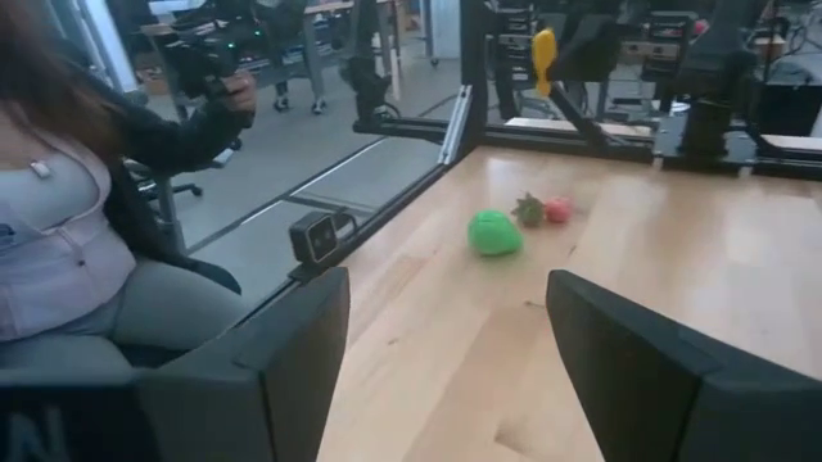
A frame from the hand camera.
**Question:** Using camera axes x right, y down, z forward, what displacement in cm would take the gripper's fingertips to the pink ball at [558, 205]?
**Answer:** 17.3, -4.6, 40.3

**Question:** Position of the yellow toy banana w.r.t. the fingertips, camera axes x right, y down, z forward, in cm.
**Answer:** 10.2, -17.2, 23.7

